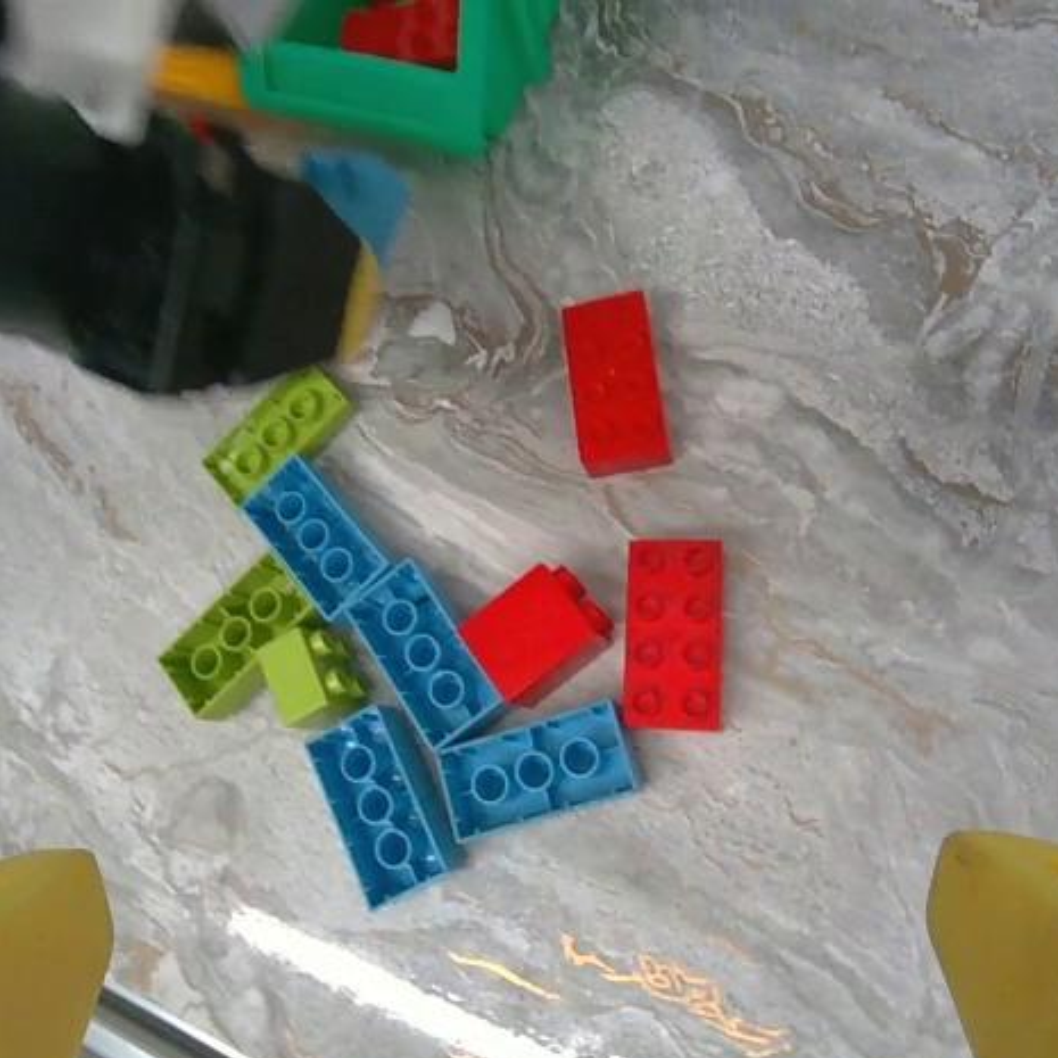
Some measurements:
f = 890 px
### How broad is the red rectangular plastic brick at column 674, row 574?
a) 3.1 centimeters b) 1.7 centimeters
a

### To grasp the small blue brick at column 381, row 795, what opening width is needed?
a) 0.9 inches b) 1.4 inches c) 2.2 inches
b

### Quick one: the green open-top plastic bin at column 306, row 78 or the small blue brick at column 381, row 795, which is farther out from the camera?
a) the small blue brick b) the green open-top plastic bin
b

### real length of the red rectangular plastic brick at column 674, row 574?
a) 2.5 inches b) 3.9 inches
a

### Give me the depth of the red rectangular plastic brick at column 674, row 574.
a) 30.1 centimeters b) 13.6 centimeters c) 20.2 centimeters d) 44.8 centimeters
a

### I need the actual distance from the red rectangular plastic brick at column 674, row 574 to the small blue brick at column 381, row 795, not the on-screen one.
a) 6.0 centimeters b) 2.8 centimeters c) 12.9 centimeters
c

